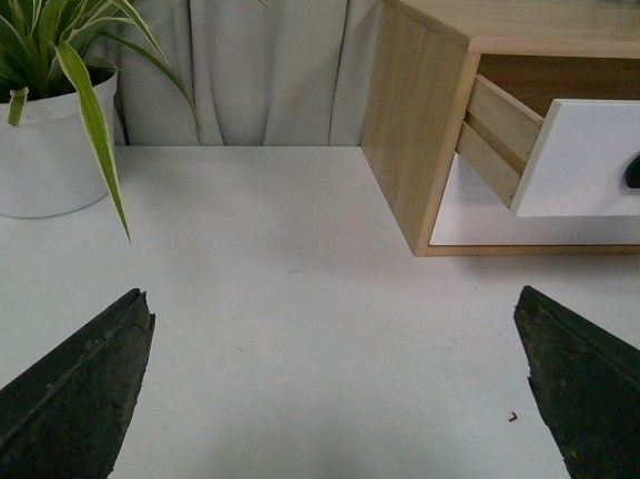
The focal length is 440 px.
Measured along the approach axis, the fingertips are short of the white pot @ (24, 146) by 31.0 centimeters.
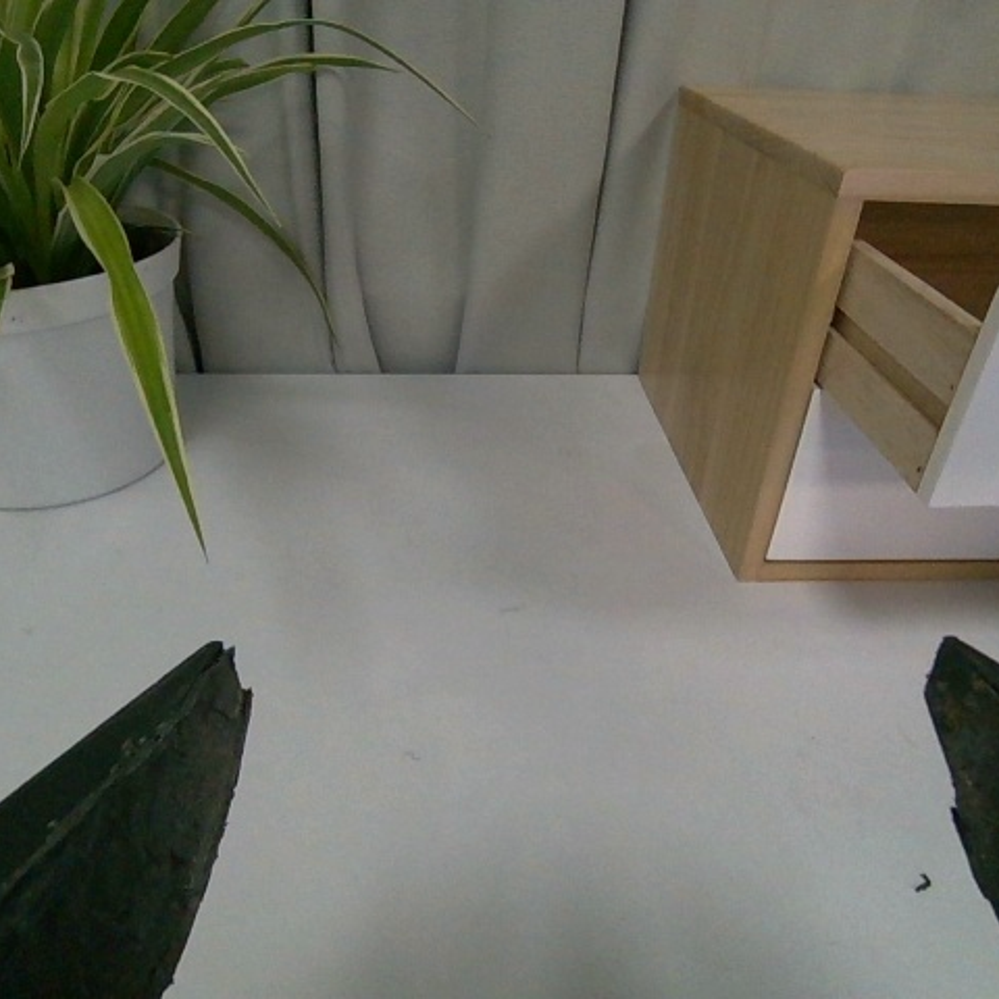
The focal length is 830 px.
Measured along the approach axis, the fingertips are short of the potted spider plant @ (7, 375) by 31.0 centimeters.
